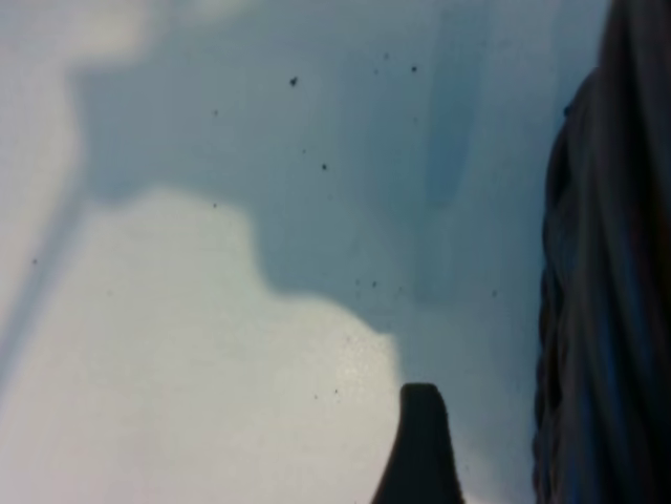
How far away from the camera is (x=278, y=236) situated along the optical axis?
0.438ft

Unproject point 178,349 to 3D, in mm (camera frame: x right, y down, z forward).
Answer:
(-44, 30, 145)

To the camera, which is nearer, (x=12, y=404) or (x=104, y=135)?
(x=104, y=135)

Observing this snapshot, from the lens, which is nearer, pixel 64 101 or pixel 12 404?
pixel 64 101

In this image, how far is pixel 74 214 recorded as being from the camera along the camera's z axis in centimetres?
13.1

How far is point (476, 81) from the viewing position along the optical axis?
4.91 inches

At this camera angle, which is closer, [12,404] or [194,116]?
[194,116]

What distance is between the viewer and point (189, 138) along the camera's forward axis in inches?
4.93

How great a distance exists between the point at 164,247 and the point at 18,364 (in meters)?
0.053

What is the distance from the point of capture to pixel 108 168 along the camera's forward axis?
12.8 cm

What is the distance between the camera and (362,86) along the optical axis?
123 millimetres

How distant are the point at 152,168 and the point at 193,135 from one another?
0.013m

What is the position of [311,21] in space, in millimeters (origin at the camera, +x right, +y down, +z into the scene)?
(-7, -47, 118)

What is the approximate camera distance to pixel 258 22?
0.118 metres

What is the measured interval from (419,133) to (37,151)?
8.9 centimetres

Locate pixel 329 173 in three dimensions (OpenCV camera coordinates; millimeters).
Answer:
(-3, -15, 129)

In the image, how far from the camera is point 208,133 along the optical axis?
0.125 meters

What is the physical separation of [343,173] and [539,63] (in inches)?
1.99

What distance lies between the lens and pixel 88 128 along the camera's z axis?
0.409ft

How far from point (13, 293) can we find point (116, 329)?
0.087 ft

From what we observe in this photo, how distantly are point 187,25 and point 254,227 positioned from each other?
0.156ft
